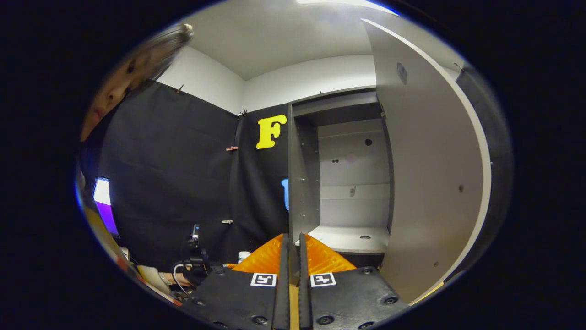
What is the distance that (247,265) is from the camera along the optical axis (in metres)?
0.077

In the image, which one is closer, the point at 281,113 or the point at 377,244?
the point at 377,244

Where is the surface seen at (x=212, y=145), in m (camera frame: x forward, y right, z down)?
(0.992, -0.627, -0.203)

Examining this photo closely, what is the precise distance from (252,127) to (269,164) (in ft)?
1.378

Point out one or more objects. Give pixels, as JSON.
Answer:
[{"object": "door", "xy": [430, 183]}, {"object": "lit screen", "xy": [104, 201]}]

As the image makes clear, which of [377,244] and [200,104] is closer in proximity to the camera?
[377,244]

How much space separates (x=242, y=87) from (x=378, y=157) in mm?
1846

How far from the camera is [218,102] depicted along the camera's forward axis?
1231 mm

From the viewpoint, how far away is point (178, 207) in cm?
71.5

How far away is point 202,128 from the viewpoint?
36.02 inches

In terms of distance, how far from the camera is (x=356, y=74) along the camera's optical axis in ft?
3.331

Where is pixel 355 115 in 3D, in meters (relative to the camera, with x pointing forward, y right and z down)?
(0.567, 0.271, -0.265)

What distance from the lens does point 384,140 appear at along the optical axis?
58.9 cm

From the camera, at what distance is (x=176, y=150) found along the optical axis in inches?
28.85

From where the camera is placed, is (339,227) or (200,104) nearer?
(339,227)

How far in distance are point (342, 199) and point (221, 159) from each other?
926 mm

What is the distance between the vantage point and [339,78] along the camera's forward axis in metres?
1.072

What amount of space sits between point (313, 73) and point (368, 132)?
42.72 inches
